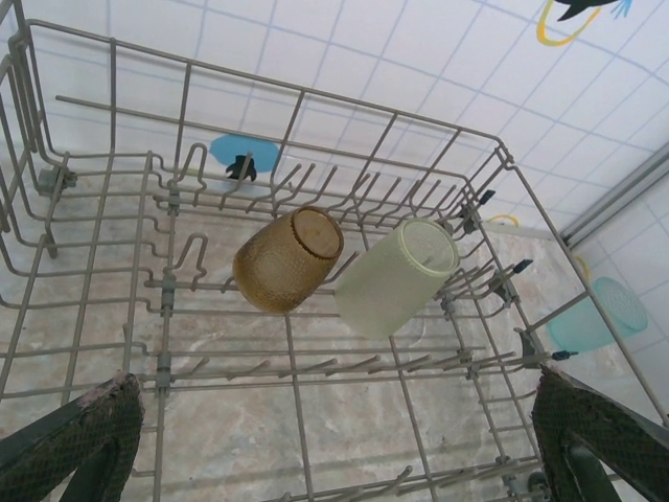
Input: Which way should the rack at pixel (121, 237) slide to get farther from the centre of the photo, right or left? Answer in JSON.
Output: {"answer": "left"}
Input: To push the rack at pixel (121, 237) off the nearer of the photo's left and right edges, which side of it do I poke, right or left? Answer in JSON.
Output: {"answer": "right"}
